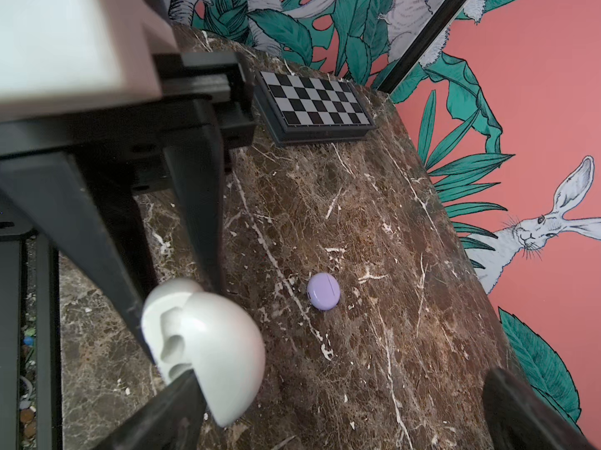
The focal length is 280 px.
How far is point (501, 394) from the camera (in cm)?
8.3
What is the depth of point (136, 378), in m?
0.257
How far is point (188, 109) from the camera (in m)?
0.104
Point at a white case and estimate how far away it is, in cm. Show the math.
Location: (206, 353)
Opposite edges: (146, 302), (258, 388)
Apparent size = sqrt((258 - 146)^2 + (388 - 302)^2) = 141 px
Real size ≈ 4.8 cm
Distance from the camera = focal length * real size / apparent size = 280 * 4.8 / 141 = 9.5 cm
